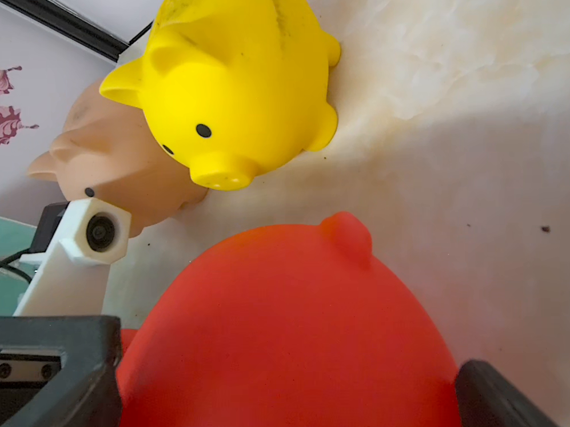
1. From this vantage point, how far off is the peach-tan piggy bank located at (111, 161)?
10.1 in
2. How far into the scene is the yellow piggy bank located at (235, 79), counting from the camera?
6.7 in
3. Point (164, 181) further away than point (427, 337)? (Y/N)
Y
